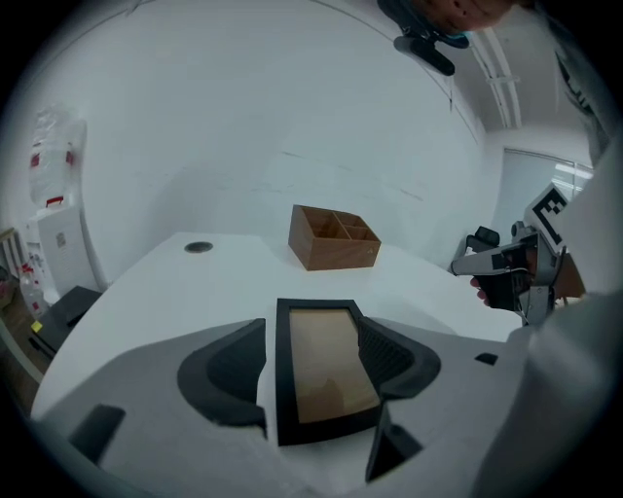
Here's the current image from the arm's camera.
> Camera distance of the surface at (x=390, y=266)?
42.0 centimeters
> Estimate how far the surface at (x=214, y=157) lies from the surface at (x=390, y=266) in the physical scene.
75.0 centimeters
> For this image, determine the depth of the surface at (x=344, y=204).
72.9 centimeters
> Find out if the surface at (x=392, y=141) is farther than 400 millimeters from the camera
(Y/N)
Y
